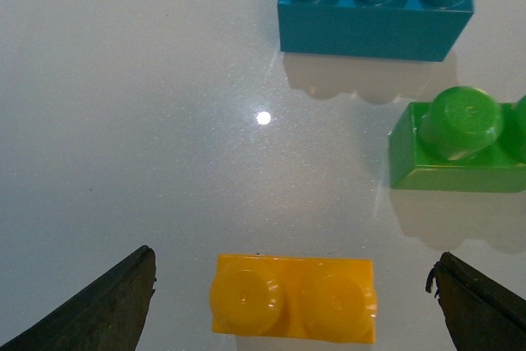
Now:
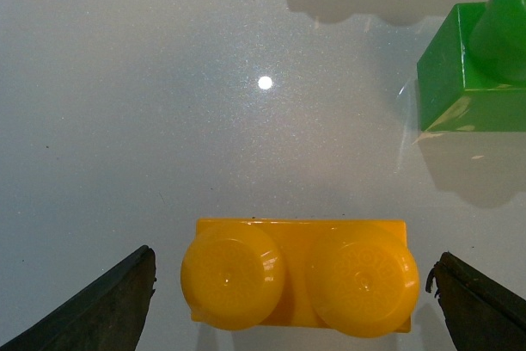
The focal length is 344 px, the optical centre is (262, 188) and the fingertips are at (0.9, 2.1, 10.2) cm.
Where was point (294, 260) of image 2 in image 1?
[290, 287]
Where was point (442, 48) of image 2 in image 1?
[402, 131]
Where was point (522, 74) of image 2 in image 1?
[455, 156]
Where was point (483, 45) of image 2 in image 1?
[428, 133]
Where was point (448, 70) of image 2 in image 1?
[405, 148]
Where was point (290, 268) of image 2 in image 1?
[287, 293]
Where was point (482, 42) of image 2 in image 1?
[427, 132]
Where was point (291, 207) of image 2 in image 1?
[288, 246]
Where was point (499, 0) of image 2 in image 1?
[437, 105]
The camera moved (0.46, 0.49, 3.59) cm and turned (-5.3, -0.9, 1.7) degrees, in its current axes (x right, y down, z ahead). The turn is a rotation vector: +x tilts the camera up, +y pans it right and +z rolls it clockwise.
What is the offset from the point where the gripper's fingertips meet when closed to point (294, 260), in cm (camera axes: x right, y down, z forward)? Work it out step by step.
Same point in image 1: (290, 287)
Lens distortion: small
Corrected for the turn = (290, 287) rotated by (5.3, 0.9, -1.7) degrees = (297, 253)
Parallax in y = 253 - 260 = -7 px, too small to triangulate
Depth ≈ 9.2 cm
Right of the camera = (x - centre x) * depth / focal length = (294 - 262) * 9.2 / 344 = 0.9 cm
Down from the camera = (y - centre y) * depth / focal length = (260 - 188) * 9.2 / 344 = 1.9 cm
From the fingertips = (right, down, depth) - fingertips = (0.9, 1.9, 9.2) - (0.9, 2.1, 10.2) = (0.0, -0.2, -1.0) cm
Is that point where the fingertips would close? yes
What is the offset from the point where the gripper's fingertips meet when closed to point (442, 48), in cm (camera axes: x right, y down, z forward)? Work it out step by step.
Same point in image 1: (402, 131)
Lens distortion: small
Corrected for the turn = (402, 131) rotated by (5.3, 0.9, -1.7) degrees = (409, 93)
Parallax in y = 93 - 48 = 45 px
Pixels from centre = 93 - 188 = -95 px
Depth = (focal length * move down - pixels from centre * move ahead) / parallax = (344 * 0.49 - (-95) * 3.59) / 45 = (168.56 - (-341.05)) / 45 = 509.61 / 45 = 11.3 cm
Right of the camera = (x - centre x) * depth / focal length = (442 - 262) * 11.3 / 344 = 5.9 cm
Down from the camera = (y - centre y) * depth / focal length = (48 - 188) * 11.3 / 344 = -4.6 cm
From the fingertips = (right, down, depth) - fingertips = (5.9, -4.6, 11.3) - (0.9, 2.1, 10.2) = (5.0, -6.7, 1.1) cm
Is that point where the fingertips would close? no
